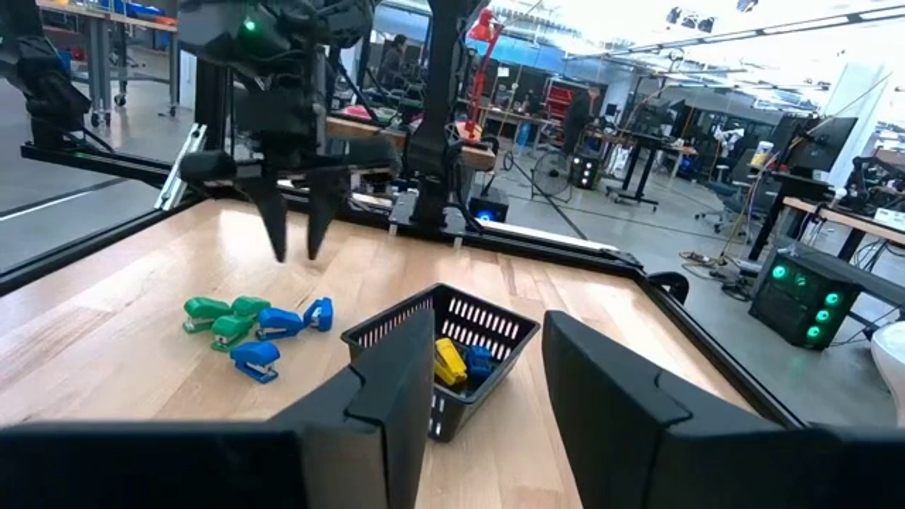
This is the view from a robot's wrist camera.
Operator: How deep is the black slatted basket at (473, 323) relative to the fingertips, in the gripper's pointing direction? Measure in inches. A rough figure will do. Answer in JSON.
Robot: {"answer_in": 12}
